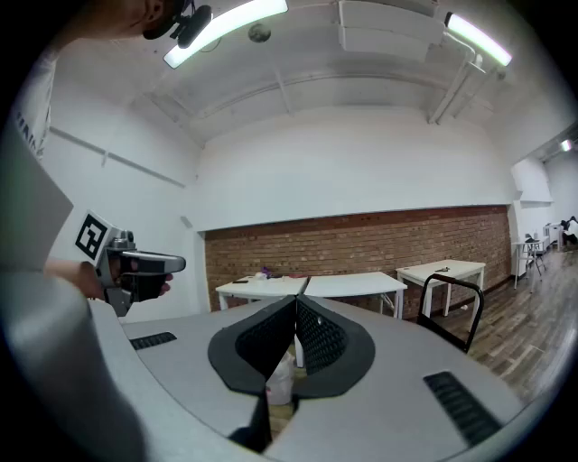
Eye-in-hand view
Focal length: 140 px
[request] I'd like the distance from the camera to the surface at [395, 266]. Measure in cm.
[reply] ~132.2 centimeters
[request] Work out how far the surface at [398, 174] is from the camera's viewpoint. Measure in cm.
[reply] ~129.0 centimeters
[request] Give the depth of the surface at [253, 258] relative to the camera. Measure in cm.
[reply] ~173.2 centimeters
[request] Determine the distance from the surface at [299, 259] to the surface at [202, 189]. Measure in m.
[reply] ~1.848 meters
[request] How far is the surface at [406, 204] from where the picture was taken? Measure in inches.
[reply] ~49.0 inches
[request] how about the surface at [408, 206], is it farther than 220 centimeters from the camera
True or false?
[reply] false
